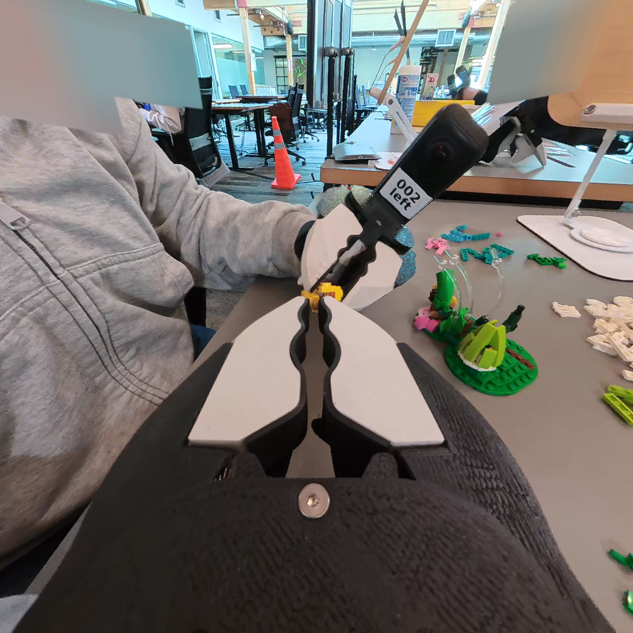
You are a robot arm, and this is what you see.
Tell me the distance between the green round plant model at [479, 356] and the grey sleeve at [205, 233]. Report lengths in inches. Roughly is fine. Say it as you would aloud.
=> thirteen inches
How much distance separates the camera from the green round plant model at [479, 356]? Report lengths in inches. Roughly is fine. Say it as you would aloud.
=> eight inches
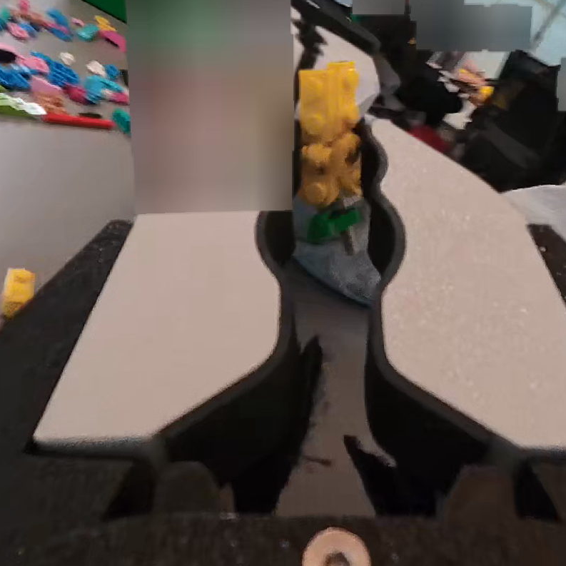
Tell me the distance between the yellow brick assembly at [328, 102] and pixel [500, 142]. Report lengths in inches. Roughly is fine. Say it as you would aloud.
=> one hundred eleven inches
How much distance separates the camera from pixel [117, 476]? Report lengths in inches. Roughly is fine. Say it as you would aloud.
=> three inches
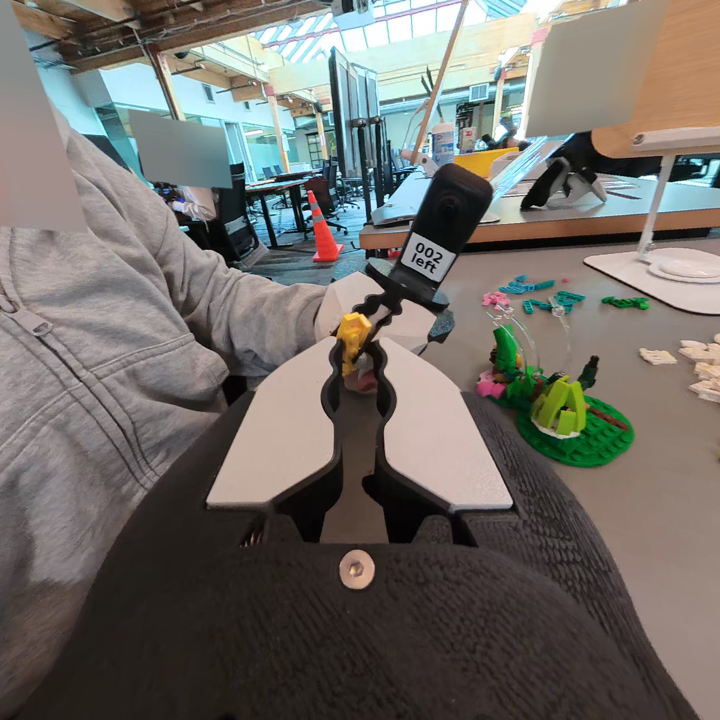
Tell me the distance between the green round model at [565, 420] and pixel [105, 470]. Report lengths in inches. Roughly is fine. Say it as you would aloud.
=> twelve inches
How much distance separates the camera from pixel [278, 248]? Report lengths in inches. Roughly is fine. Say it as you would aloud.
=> one hundred fifty-eight inches
